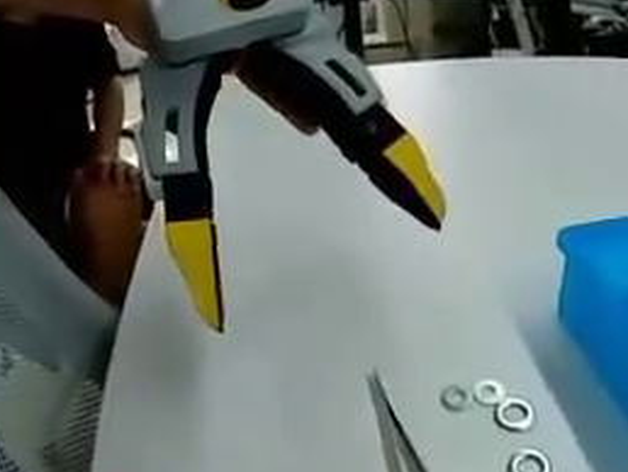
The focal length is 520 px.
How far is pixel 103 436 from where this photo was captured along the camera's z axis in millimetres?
242

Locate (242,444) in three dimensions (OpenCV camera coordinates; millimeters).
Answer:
(-37, 96, 228)

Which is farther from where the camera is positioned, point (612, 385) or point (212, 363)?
point (212, 363)

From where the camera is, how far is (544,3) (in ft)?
6.81

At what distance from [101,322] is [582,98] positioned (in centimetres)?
56.9

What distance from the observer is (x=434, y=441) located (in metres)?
0.21

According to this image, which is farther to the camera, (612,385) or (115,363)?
(115,363)

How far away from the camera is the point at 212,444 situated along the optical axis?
230mm

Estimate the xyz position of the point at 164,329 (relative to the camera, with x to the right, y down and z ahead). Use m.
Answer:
(-0.094, 0.055, 0.305)

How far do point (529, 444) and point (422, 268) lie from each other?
0.460 feet

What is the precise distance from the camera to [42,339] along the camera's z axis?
283 millimetres

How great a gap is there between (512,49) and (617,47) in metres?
0.52

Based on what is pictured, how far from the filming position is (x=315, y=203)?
1.329 feet

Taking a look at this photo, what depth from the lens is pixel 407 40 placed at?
2.88 metres

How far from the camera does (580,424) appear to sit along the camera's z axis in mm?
201

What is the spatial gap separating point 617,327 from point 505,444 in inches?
2.94

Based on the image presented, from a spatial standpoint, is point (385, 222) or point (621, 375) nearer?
point (621, 375)

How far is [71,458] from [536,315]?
0.945 ft

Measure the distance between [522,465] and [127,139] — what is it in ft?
3.59

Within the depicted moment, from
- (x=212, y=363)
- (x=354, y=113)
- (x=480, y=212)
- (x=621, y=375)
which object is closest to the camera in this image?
(x=621, y=375)

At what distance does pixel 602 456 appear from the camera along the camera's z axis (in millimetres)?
184

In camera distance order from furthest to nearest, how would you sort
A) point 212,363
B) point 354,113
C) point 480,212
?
point 480,212, point 212,363, point 354,113

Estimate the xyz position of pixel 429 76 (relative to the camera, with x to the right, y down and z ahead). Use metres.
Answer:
(0.147, -0.218, 0.658)
